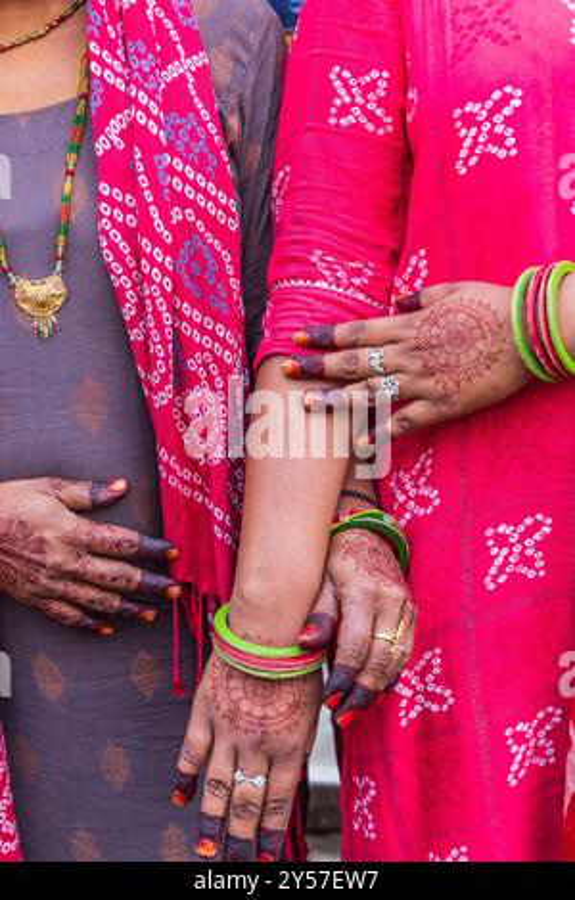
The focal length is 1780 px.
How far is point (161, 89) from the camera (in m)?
1.271
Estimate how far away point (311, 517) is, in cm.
113.7
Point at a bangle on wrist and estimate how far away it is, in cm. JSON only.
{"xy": [261, 653], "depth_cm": 112.4}
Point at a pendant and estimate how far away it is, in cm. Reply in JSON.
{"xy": [41, 301], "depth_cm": 128.6}
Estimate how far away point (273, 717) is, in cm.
112.8
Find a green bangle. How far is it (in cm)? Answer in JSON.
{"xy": [520, 326], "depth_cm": 109.7}
